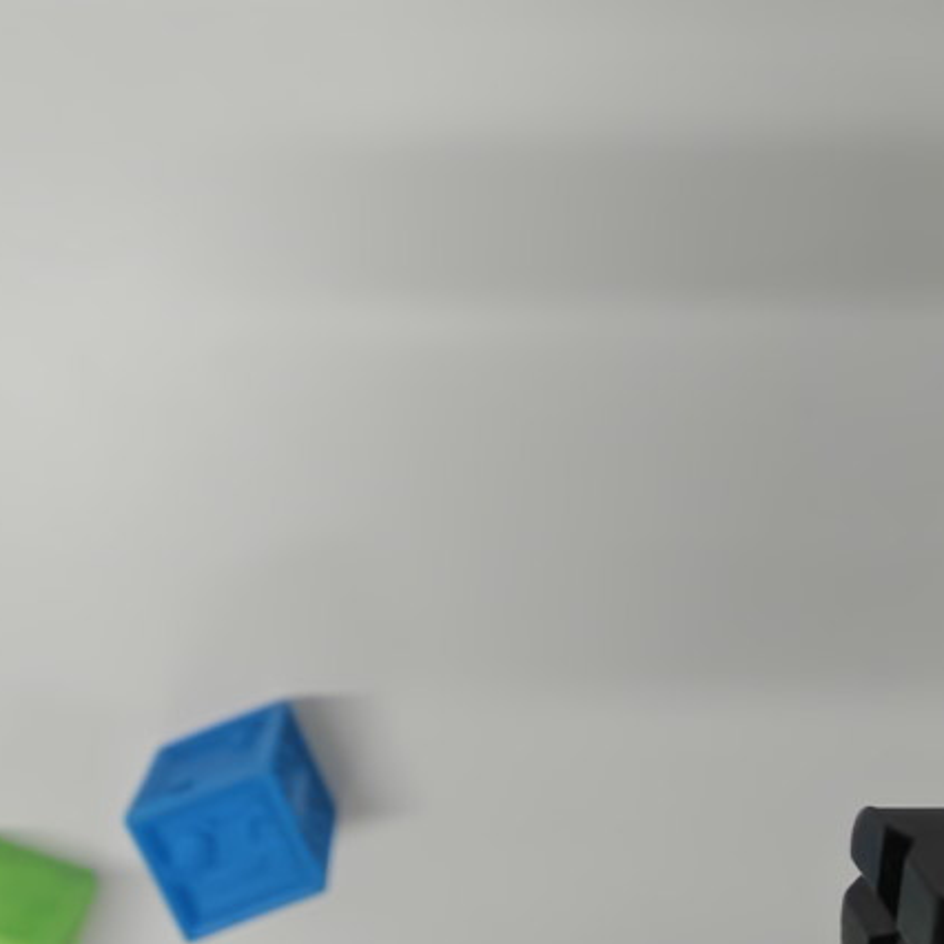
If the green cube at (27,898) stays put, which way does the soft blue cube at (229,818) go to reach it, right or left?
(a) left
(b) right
(a) left
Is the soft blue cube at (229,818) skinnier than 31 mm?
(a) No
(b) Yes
(a) No
